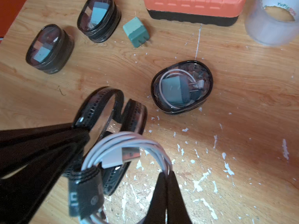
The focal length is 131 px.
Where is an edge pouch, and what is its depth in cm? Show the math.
Location: (49, 47)
Edge pixels: (39, 69), (63, 29)
Span in pixels = √((63 - 39)² + (69 - 29)²) = 47 px
Physical span ≈ 9.8 cm
Depth = focal length · physical span / span in pixels = 131 · 9.8 / 47 = 27.3 cm
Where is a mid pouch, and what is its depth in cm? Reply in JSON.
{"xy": [181, 86], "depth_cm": 24.4}
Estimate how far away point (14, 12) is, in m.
0.373
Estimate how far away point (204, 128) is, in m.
0.233
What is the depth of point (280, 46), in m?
0.254
